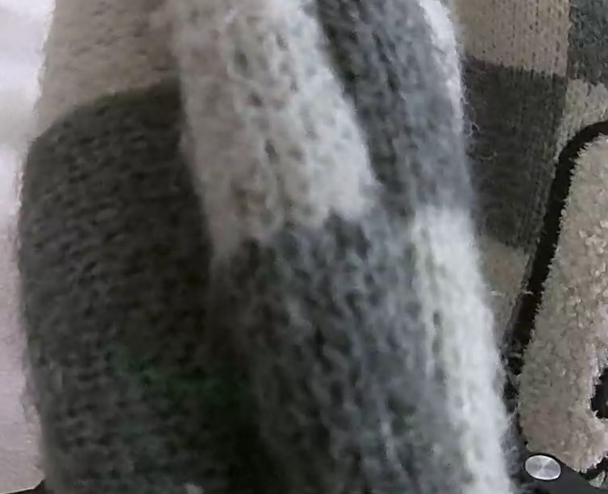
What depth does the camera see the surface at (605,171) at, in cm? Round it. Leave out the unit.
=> 12
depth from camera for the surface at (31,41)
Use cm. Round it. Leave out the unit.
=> 35
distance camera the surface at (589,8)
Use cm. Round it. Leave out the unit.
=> 11
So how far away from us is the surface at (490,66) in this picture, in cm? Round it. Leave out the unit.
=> 11
